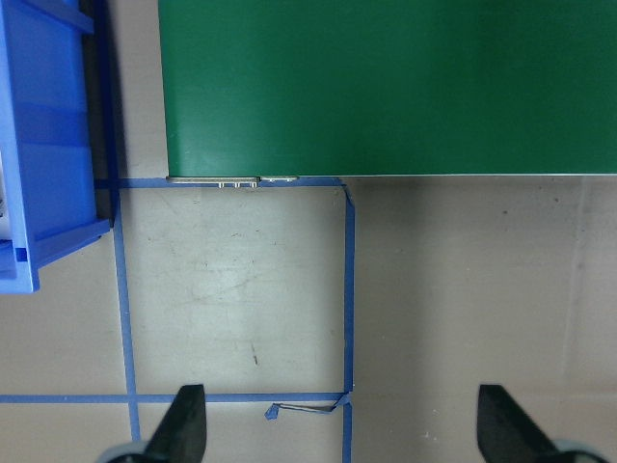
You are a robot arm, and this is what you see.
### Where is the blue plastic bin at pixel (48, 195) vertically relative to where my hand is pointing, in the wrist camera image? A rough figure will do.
Up 3 in.

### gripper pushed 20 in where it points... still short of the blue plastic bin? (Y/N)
N.

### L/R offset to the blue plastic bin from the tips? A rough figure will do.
Left 9 in.

